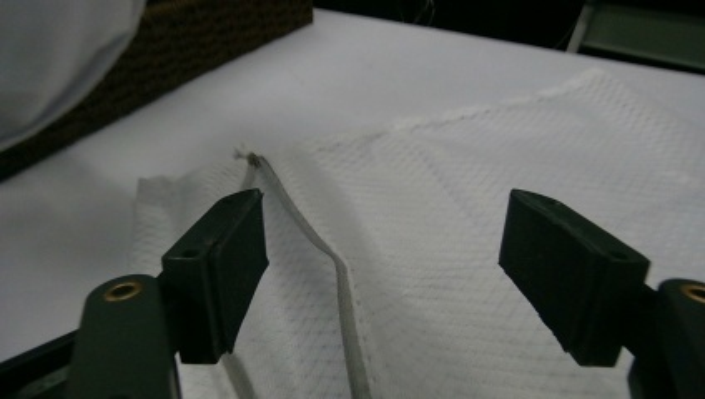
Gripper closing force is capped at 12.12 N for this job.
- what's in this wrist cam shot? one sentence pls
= A white textured mesh-like fabric item with a grey strip along it lies on a white surface between two dark gripper jaws.
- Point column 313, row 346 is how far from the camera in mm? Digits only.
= 159
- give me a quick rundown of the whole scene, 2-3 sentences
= The gripper's two dark jaws are open over a white textured fabric piece with grey trim, lying on a white surface. At the top left there's a brown woven item with something white and smooth in front of it. The background past the edge of the surface is mostly dark.
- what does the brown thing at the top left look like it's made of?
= It looks like woven wicker or a similar woven material.
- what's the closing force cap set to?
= 12.12 N
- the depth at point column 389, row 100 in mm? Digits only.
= 312
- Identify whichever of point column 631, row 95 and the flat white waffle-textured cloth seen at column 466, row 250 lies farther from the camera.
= point column 631, row 95
